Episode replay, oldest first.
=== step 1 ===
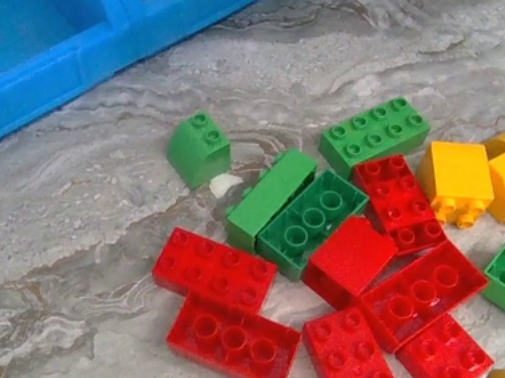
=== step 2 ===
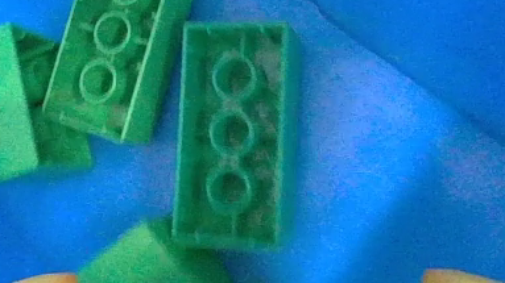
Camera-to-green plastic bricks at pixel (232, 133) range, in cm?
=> 15.2 centimetres.
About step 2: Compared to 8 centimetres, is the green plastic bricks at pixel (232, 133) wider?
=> Nope.
